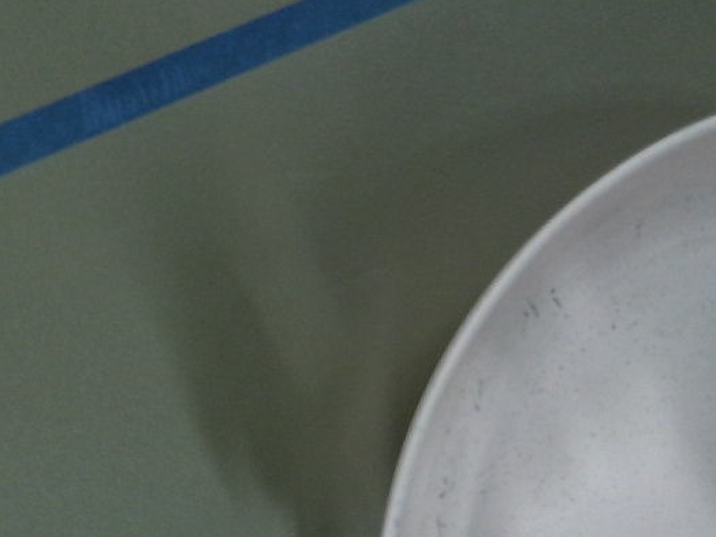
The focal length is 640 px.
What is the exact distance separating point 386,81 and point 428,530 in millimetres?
109

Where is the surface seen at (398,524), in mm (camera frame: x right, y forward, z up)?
(9, 147, -59)

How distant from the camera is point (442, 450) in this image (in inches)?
6.03

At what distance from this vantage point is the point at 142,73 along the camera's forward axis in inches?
5.66

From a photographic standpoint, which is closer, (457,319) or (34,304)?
(34,304)

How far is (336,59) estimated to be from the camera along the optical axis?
0.153 meters

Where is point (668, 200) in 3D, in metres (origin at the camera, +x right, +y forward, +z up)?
(0.078, 0.162, 0.017)

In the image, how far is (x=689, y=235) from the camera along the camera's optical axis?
166 mm

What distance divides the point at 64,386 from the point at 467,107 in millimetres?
117

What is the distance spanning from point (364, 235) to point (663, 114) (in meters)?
0.089

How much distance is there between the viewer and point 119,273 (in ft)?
0.475

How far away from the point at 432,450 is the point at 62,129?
112 mm

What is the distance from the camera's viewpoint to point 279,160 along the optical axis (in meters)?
0.151

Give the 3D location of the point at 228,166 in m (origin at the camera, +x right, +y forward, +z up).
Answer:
(-0.030, 0.149, 0.024)

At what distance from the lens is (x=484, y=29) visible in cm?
16.0

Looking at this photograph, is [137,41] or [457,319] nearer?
[137,41]

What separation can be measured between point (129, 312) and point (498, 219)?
3.68 inches

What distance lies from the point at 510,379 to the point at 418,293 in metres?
0.031

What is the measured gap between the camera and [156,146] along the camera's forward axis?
145mm

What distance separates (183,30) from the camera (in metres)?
0.145
